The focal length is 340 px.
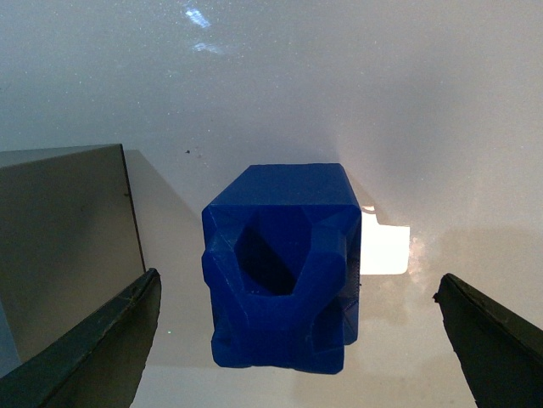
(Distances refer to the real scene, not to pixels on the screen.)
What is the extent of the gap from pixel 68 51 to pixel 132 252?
104 mm

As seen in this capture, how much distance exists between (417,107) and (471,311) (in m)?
0.097

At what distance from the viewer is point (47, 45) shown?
0.165m

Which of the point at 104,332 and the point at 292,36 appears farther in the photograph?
the point at 292,36

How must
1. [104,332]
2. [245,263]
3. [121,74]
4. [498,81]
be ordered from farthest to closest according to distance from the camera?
[121,74] → [498,81] → [245,263] → [104,332]

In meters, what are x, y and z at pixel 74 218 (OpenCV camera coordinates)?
(-0.080, 0.004, 0.136)

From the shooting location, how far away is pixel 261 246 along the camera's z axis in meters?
0.100

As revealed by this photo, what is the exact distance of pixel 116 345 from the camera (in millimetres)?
75

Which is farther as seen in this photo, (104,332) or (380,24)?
(380,24)

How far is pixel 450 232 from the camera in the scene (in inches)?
6.38

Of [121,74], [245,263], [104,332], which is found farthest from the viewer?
[121,74]

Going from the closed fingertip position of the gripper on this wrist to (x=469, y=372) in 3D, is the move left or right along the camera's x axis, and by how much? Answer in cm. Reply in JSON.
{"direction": "right", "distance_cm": 4.4}

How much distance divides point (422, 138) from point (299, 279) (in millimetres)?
107

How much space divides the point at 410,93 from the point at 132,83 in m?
0.130

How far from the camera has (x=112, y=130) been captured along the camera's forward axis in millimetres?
171

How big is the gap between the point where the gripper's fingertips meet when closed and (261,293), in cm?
1.9

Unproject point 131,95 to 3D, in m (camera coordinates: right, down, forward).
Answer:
(-0.069, -0.055, 0.165)

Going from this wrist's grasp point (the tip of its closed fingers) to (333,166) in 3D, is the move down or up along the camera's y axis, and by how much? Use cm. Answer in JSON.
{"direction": "up", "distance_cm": 4.1}

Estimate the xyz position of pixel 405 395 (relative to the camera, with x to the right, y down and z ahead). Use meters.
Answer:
(0.075, 0.105, 0.188)

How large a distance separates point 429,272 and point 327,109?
3.75 inches

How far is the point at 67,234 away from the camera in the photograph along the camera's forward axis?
13.2 centimetres

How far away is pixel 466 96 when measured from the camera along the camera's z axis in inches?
5.76

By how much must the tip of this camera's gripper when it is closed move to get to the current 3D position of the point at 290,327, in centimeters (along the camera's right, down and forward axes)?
(-0.4, 0.4, -2.4)

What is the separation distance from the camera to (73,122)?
17.3 cm

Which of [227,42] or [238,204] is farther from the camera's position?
[227,42]

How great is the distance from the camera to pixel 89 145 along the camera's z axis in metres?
0.171

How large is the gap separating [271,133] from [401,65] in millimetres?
65
